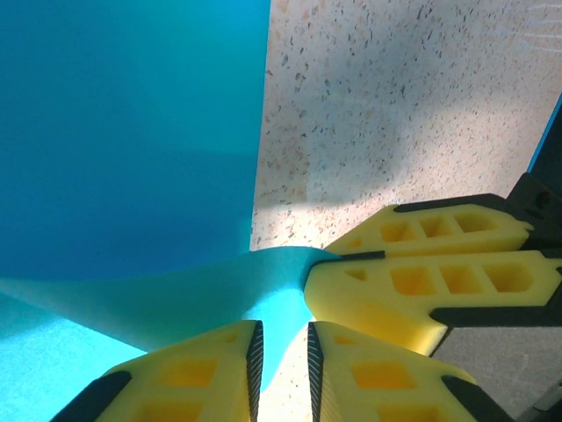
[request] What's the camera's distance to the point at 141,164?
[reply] roughly 88 millimetres
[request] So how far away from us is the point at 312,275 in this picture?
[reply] roughly 103 millimetres
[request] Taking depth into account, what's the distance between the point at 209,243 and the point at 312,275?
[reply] roughly 36 millimetres
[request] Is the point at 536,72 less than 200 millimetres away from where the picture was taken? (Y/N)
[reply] N
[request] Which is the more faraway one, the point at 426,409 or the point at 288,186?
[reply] the point at 288,186
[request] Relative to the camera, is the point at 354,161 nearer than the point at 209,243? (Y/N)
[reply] N
